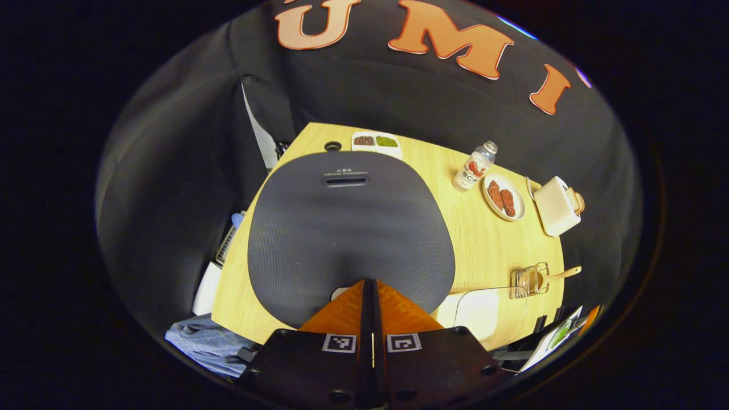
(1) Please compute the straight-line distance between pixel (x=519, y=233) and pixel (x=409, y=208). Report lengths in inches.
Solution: 20.7 in
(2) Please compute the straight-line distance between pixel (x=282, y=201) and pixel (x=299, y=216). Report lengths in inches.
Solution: 1.4 in
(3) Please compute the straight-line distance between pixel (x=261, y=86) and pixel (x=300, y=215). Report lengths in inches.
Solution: 36.0 in
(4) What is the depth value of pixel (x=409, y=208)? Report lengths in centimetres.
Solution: 23.3 cm
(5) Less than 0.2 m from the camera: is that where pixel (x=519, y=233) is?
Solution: nope
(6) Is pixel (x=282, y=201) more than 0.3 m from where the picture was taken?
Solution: nope
